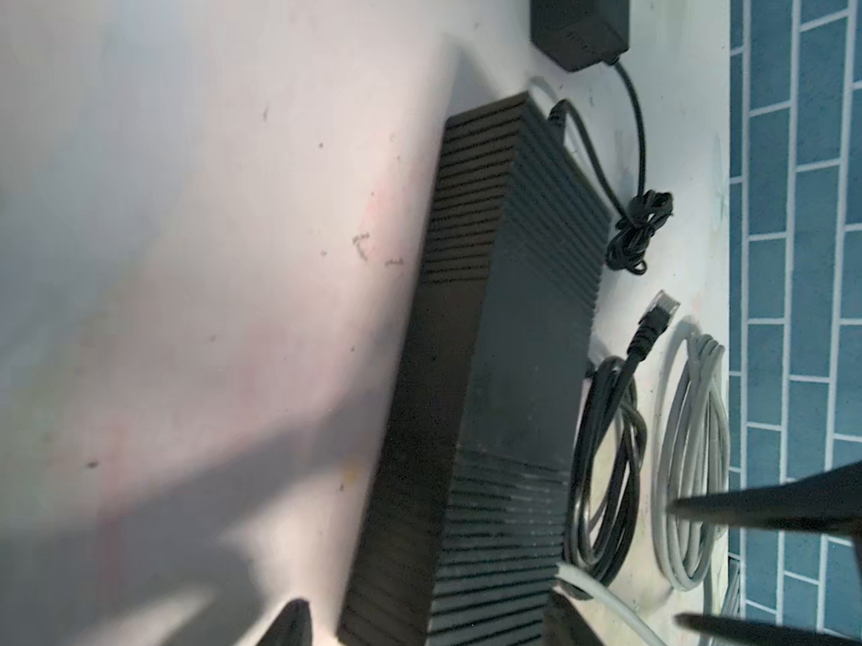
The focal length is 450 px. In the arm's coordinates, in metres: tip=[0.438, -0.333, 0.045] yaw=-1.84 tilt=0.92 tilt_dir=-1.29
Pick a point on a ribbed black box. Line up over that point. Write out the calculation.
Ribbed black box: at (465, 514)
Where the gripper would land: (332, 568)
Error right in the image ~ 0.021 m
Error up in the image ~ 0.013 m
Image right, in the arm's axes = (cos(yaw), sin(yaw)) = (cos(-1.84), sin(-1.84)) = (-0.266, -0.964)
Image up, in the arm's axes = (-sin(yaw), cos(yaw)) = (0.964, -0.266)
Move = error right * image right + error up * image up = 0.021 * (-0.266, -0.964) + 0.013 * (0.964, -0.266) = (0.007, -0.024) m
New position = tip + move = (0.438, -0.333) + (0.007, -0.024) = (0.445, -0.357) m
Length of the move = sqrt(0.007**2 + (-0.024)**2) = 0.025 m
Lined up to begin with (within 0.02 m)? 0.025 >= 0.02, so no
